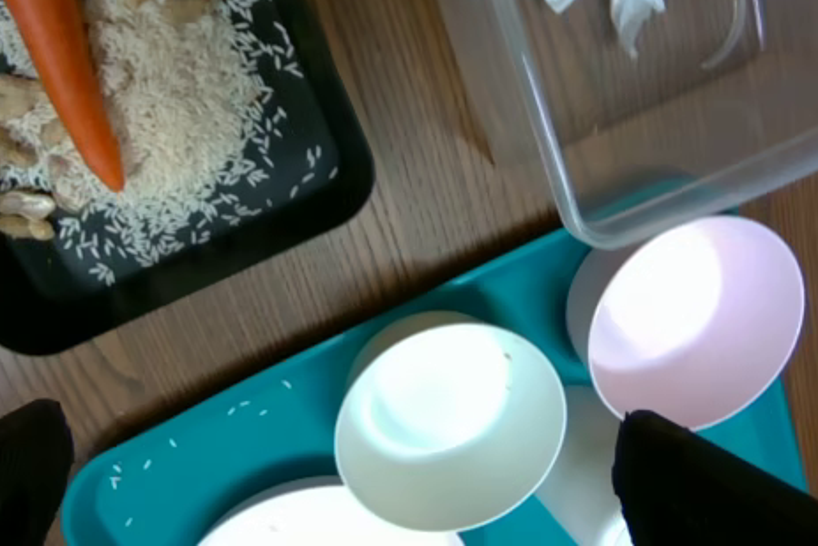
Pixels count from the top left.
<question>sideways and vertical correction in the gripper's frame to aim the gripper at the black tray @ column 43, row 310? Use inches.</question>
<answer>Left by 5.8 inches, then down by 3.4 inches.</answer>
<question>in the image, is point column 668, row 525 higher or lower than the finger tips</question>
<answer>Lower.</answer>
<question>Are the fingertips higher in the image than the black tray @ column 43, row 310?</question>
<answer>No.</answer>
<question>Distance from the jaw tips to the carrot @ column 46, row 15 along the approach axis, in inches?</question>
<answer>6.8 inches.</answer>
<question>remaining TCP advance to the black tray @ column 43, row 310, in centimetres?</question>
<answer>16.3 centimetres.</answer>
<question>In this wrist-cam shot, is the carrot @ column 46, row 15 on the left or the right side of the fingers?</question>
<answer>Left.</answer>
